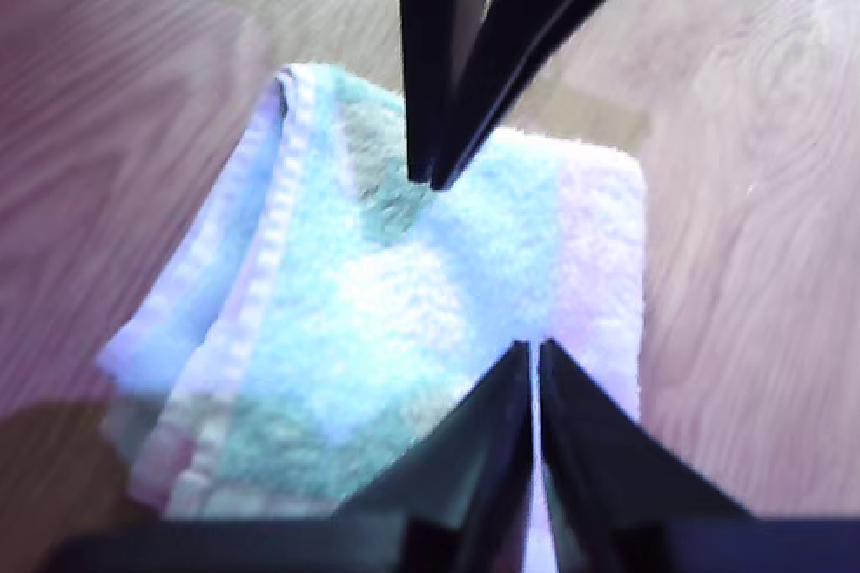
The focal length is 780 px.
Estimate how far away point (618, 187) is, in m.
0.239
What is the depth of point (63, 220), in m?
0.230
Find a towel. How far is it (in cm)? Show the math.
Location: (335, 298)
Opposite edges: (150, 291), (641, 291)
Span in the image = 641 - 150 = 491 px
Real span ≈ 12.8 cm
Depth = focal length · real span / span in the image = 780 · 12.8 / 491 = 20.3 cm
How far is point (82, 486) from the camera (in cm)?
19.3
